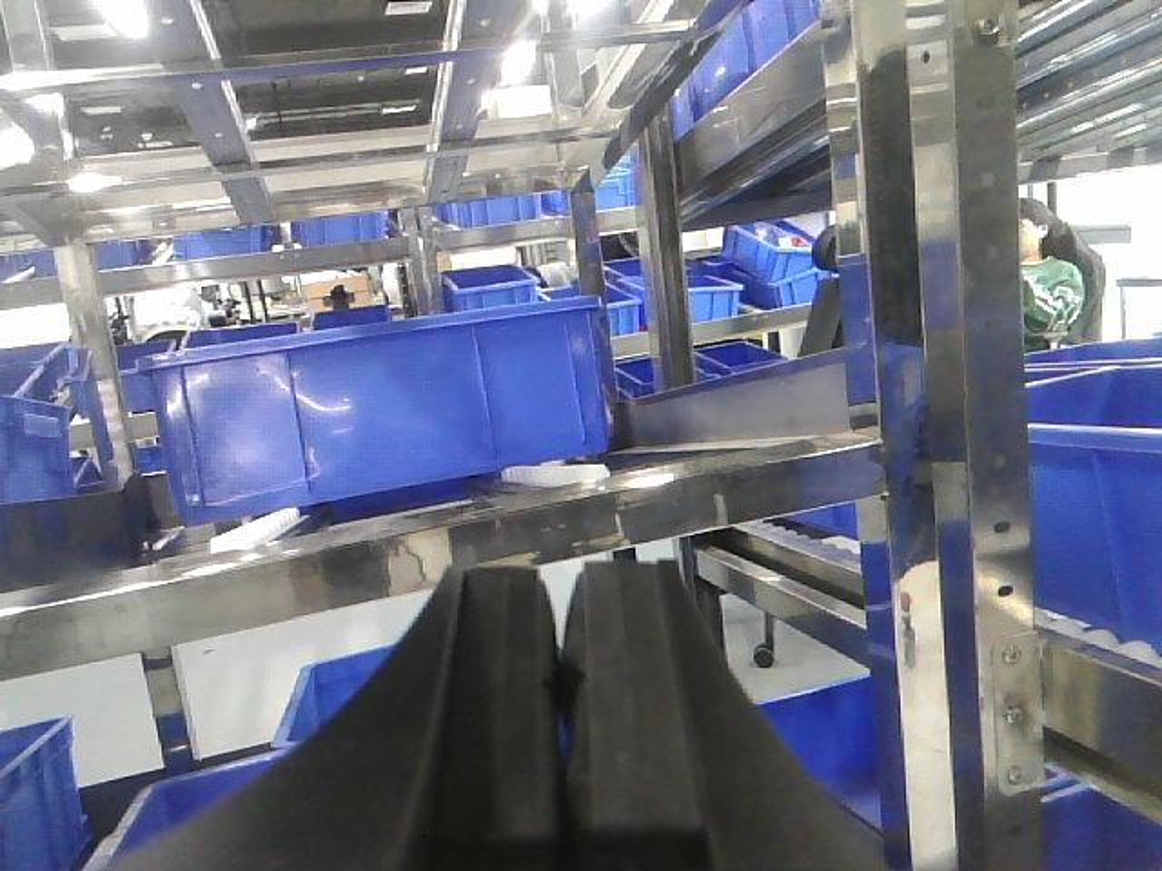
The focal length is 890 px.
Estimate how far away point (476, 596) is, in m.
0.104
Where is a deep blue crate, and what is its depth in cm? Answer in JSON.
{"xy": [267, 421], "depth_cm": 88.4}
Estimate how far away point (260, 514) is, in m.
0.880
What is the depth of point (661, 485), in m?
0.555
